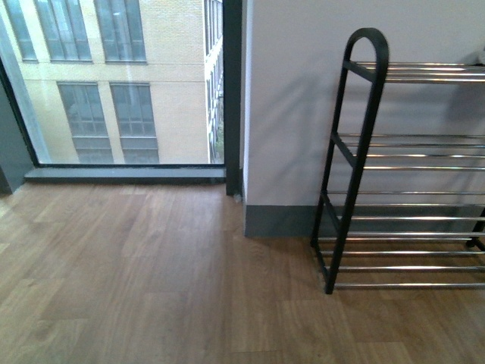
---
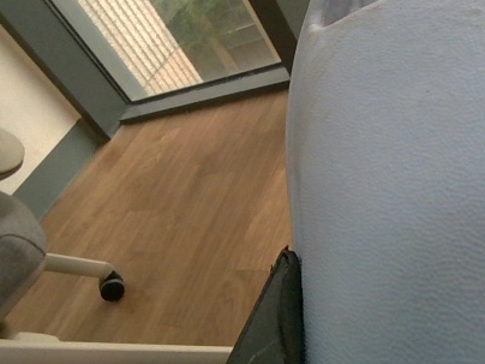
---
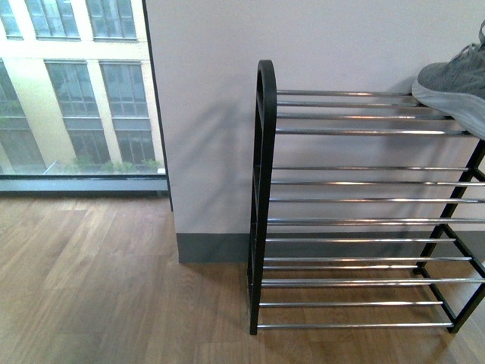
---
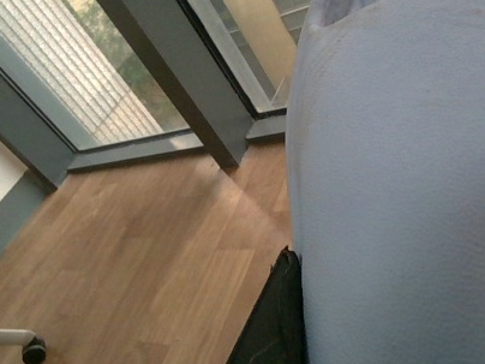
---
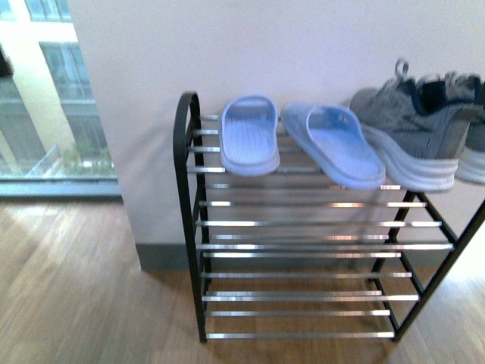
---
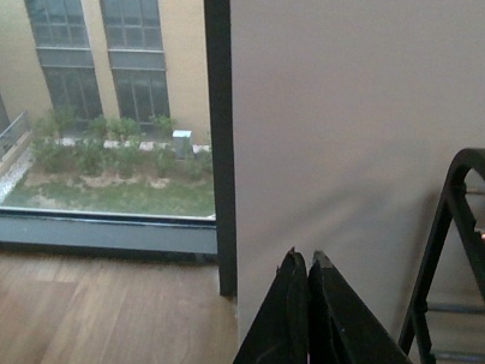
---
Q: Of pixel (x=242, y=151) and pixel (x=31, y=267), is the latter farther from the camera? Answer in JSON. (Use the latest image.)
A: {"answer": true}
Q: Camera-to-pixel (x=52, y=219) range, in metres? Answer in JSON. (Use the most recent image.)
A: {"answer_m": 1.139}
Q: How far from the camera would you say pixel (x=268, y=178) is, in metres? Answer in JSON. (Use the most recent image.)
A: {"answer_m": 0.477}
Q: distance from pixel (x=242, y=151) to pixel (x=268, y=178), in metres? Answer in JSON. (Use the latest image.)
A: {"answer_m": 0.039}
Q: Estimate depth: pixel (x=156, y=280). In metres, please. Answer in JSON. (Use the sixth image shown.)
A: {"answer_m": 1.011}
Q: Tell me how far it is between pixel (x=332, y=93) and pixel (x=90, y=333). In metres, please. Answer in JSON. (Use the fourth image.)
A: {"answer_m": 1.173}
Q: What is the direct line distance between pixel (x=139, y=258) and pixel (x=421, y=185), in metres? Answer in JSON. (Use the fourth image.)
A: {"answer_m": 1.238}
